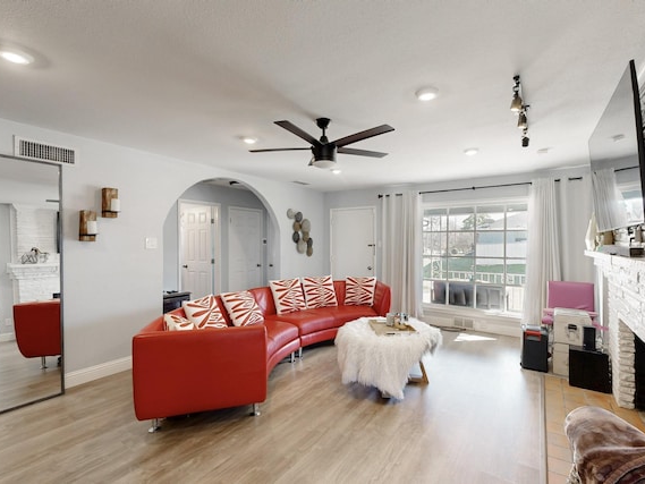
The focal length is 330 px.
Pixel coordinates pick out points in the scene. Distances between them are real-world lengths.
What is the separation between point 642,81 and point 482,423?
250 cm

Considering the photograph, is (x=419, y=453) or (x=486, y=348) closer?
(x=419, y=453)

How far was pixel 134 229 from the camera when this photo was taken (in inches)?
139

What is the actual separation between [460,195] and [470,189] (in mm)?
169

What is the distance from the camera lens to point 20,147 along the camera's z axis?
8.93 ft

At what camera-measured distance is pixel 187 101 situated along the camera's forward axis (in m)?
2.31

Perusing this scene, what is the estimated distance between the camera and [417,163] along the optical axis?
13.8 ft

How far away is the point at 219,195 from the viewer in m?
5.91

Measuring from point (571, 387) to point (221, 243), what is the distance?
5.21m

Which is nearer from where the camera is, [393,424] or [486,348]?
[393,424]

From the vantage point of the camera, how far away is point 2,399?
2.63 m

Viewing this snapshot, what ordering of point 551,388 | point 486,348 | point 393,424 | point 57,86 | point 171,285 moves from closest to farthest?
point 57,86
point 393,424
point 551,388
point 486,348
point 171,285

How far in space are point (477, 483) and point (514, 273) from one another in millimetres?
3794

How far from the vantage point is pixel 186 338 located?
88.5 inches

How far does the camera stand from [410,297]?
5.54 metres

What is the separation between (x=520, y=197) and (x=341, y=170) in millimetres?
2657

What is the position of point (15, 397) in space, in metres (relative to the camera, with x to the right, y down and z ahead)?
(-2.62, 1.32, 2.69)

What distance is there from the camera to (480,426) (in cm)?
247

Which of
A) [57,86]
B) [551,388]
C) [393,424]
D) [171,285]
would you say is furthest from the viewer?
[171,285]

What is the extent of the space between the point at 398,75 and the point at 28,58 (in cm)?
207

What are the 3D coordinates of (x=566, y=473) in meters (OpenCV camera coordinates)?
(1.41, 1.34, 1.94)

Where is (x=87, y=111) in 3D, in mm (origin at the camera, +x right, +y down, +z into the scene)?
(-1827, -1014, 2475)

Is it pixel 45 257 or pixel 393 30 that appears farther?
pixel 45 257
